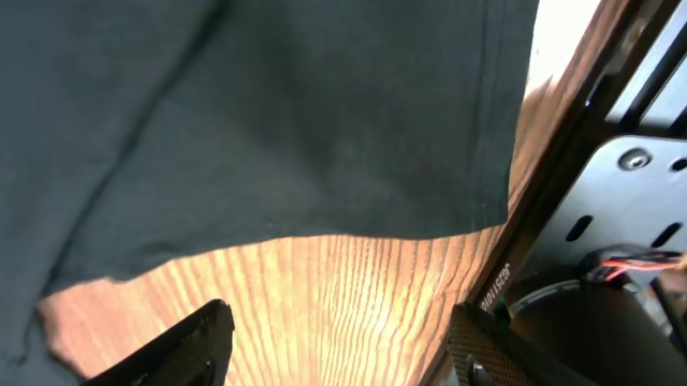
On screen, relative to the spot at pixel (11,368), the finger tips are higher.
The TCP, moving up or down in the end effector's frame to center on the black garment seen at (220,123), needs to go 3.6 cm up.
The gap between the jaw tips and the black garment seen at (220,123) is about 9.6 cm.
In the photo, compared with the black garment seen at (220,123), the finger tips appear lower.
